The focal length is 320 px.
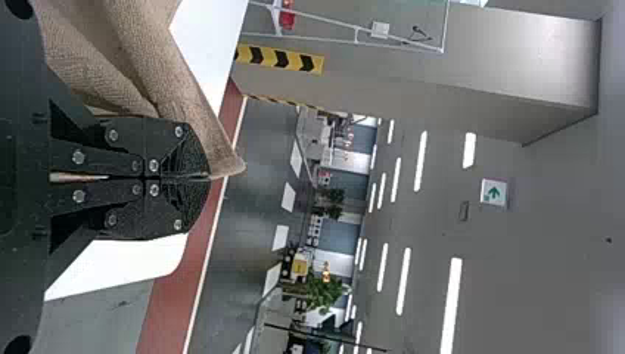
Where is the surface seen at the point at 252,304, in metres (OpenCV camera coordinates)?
(-1.114, 2.225, 5.509)

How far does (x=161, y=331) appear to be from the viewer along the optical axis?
2.380 meters

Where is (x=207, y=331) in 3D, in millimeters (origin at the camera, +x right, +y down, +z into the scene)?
(-1163, 1640, 3356)

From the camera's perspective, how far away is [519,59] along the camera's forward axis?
222.2 centimetres

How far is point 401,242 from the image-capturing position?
692.2 centimetres

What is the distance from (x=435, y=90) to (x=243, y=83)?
157.8 cm

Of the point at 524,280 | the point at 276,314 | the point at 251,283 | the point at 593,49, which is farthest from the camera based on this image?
the point at 276,314

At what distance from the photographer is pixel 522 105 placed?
226.4 cm

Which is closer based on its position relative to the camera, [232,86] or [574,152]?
[574,152]

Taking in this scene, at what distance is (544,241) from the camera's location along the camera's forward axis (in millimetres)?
2437

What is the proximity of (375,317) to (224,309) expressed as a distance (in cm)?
553.2

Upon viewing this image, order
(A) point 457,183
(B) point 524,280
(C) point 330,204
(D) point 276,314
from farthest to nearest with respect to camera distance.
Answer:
(C) point 330,204 > (D) point 276,314 > (A) point 457,183 > (B) point 524,280

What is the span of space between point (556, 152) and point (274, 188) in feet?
13.402

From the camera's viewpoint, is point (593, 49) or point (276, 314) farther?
point (276, 314)

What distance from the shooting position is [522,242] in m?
2.710

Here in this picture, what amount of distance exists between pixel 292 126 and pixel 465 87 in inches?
175.52

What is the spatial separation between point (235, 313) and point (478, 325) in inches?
119.05

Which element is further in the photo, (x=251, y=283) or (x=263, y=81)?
(x=251, y=283)

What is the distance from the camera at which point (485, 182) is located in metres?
3.010

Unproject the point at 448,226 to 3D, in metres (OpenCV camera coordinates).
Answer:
(1.837, 0.709, 4.460)

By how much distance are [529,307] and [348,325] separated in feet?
13.971

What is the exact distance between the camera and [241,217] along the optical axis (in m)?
3.847

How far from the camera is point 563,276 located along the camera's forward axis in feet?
7.179
